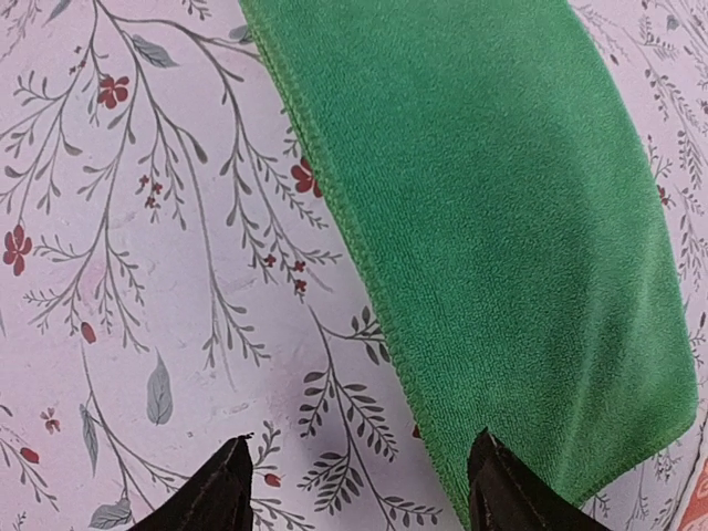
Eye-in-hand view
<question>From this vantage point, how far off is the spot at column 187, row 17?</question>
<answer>Looks like 12.1 centimetres.</answer>
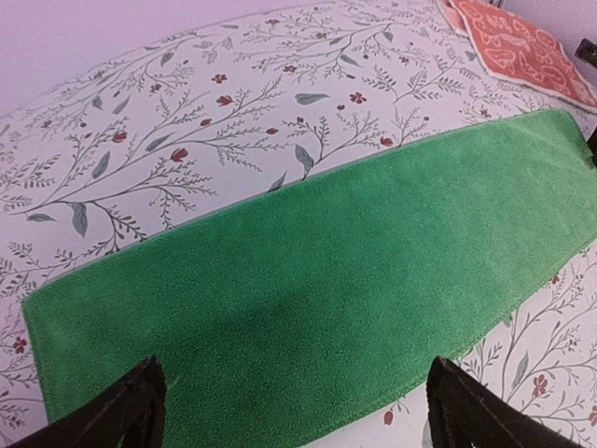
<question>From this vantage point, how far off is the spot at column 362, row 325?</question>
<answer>Looks like 17.5 centimetres.</answer>
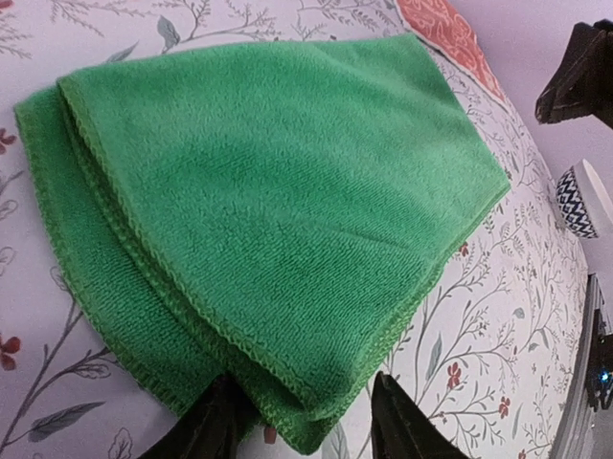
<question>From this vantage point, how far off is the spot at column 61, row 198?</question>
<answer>Looks like 8.5 centimetres.</answer>
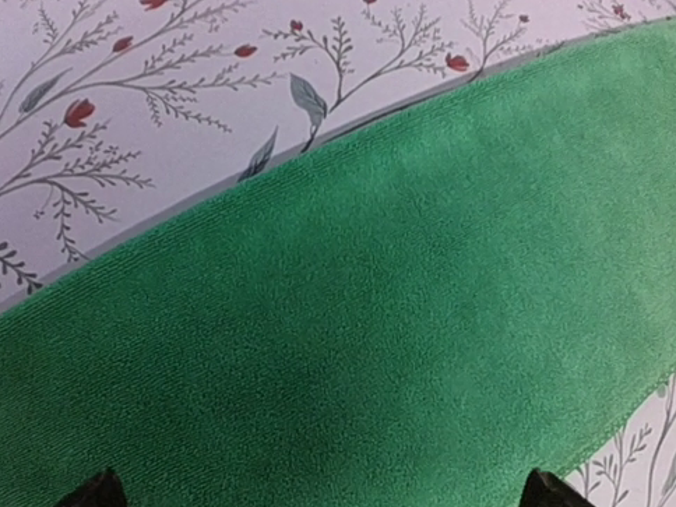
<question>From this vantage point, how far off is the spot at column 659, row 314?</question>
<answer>Looks like 16.8 centimetres.</answer>
